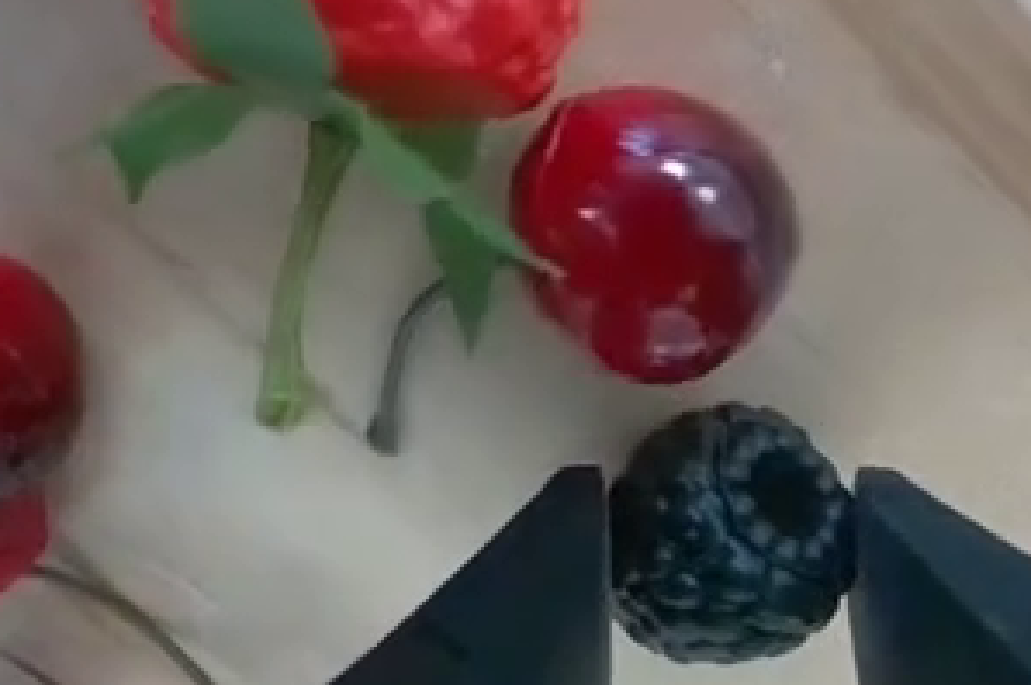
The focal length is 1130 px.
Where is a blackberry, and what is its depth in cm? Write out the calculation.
Location: (728, 537)
Opposite edges: (731, 403), (731, 662)
Span in pixels = 662 − 403 = 259 px
Real span ≈ 2.5 cm
Distance from the camera = focal length × real span / span in pixels = 1130 × 2.5 / 259 = 10.9 cm
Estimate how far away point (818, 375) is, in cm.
11.4
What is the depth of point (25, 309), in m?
0.10
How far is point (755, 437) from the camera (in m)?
0.11
